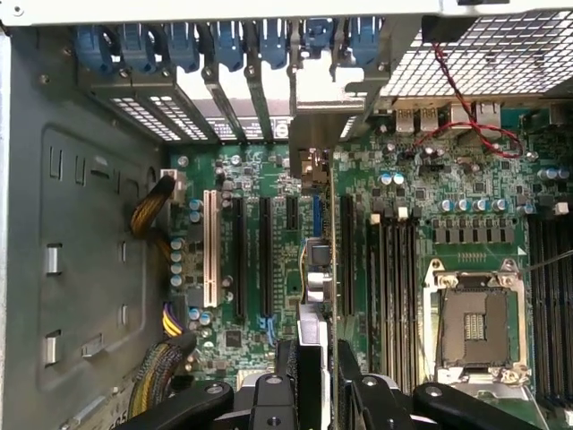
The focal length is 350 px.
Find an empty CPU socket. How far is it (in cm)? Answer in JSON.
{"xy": [474, 327], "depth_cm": 26.4}
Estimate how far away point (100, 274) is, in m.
0.19
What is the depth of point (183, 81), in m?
0.17
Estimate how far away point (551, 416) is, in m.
0.26
